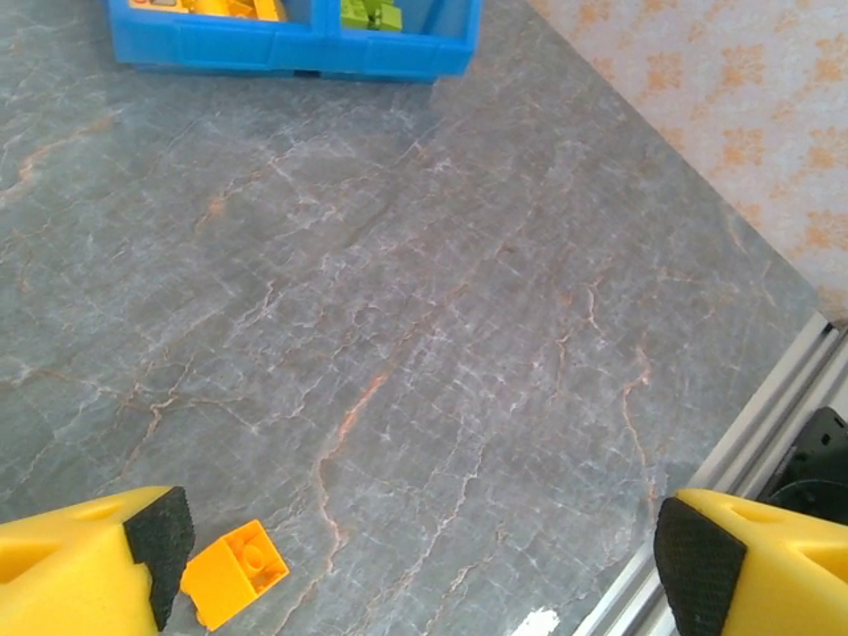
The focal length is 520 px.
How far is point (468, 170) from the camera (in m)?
0.485
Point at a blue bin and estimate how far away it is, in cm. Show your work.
Pixel: (437, 43)
Opposite edges: (113, 41), (476, 41)
Apparent span = 476 - 113 = 363 px
Real span ≈ 30.3 cm
Distance = focal length × real span / apparent span = 520 × 30.3 / 363 = 43.4 cm
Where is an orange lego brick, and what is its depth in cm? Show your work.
Pixel: (243, 563)
Opposite edges: (210, 546), (251, 601)
Apparent span = √((251 - 210)² + (601 - 546)²) = 69 px
Real span ≈ 3.1 cm
Distance = focal length × real span / apparent span = 520 × 3.1 / 69 = 23.4 cm
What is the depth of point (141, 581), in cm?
7.9
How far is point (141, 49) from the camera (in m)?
0.367
